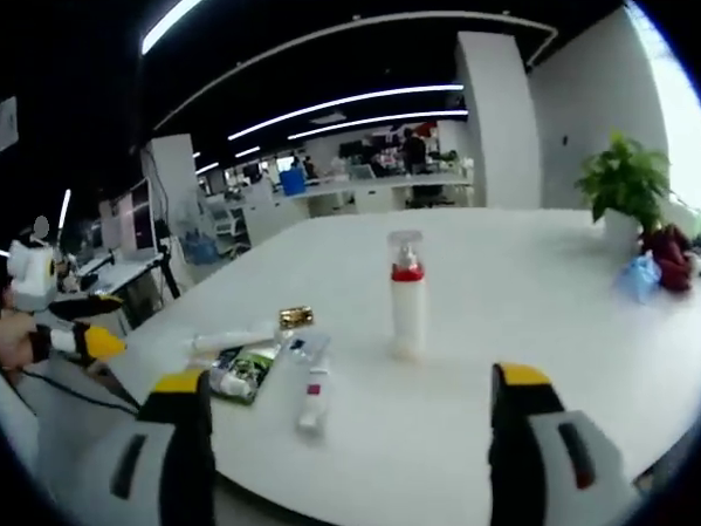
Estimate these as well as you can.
Can you tell how far the pump bottle seen at (x=407, y=293) is from the camera in m?
0.27 m.
What's the range from the camera to the small white bottle seen at (x=314, y=387) in m?
0.25 m.
Where along the depth axis is the point at (x=324, y=198), counting from the camera in m?
3.63 m.
